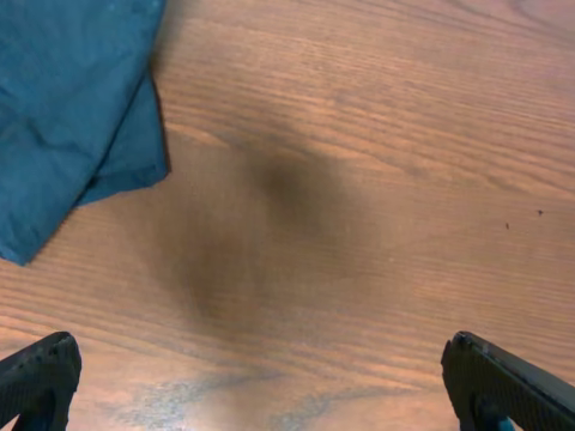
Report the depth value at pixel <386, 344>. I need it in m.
approx. 0.305 m
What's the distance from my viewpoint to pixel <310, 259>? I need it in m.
approx. 0.321 m
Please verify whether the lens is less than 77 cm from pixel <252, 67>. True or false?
true
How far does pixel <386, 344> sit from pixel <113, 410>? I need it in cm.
approx. 20.5 cm
